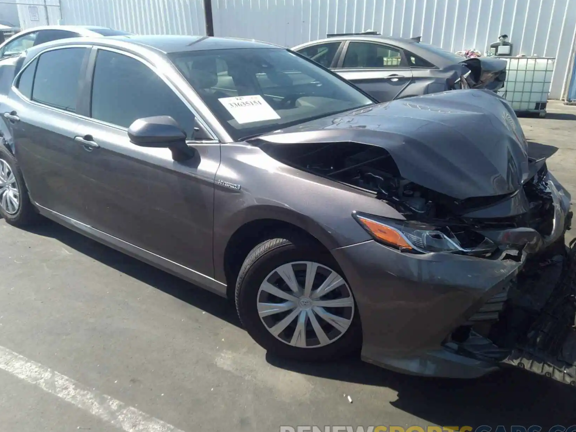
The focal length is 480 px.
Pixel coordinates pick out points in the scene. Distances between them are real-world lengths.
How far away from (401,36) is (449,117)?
37.6 feet

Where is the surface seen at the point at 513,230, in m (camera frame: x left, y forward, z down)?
(-1.08, 2.32, 0.07)

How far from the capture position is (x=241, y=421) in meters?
2.37

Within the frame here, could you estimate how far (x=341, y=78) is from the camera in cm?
406

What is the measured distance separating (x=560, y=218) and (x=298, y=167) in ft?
5.10

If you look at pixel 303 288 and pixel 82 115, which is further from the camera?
pixel 82 115

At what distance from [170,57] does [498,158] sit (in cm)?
212

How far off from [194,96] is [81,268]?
187cm

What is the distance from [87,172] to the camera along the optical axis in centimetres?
347

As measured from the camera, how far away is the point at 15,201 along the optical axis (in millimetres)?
4470

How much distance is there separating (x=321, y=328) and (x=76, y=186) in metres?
2.19

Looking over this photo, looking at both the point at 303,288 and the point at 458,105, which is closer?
the point at 303,288

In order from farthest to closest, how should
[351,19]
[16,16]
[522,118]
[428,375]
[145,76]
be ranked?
1. [16,16]
2. [351,19]
3. [522,118]
4. [145,76]
5. [428,375]

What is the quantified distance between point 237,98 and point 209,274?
113cm

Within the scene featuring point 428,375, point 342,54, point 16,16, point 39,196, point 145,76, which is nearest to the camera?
point 428,375

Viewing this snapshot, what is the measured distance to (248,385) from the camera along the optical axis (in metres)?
2.62

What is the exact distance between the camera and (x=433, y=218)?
7.73 ft

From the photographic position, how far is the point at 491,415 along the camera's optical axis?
2389mm

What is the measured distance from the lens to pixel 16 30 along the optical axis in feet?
72.7

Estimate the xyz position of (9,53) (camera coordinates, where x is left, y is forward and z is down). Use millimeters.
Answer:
(5683, 9844, -3319)

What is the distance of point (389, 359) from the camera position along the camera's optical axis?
92.9 inches

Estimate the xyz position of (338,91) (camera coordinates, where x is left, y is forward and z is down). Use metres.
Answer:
(-0.40, 3.75, -0.96)

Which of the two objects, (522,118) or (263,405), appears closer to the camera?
(263,405)
